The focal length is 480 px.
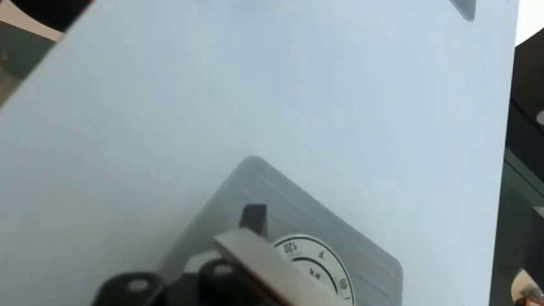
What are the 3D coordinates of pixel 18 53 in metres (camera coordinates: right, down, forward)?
(-0.773, -0.306, 1.527)

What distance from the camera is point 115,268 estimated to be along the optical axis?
6.17 inches

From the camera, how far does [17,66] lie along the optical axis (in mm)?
1579

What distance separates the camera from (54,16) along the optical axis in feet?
1.802

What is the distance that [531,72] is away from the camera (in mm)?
1930

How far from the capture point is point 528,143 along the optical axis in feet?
7.207

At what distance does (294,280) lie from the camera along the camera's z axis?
3.89 inches

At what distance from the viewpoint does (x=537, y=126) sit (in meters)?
2.111

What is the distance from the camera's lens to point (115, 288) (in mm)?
101

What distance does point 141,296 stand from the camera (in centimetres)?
9.8

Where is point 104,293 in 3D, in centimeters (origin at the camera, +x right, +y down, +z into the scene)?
(-3.4, 2.9, 10.0)

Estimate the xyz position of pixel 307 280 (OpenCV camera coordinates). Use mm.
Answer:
(7, 26, 98)
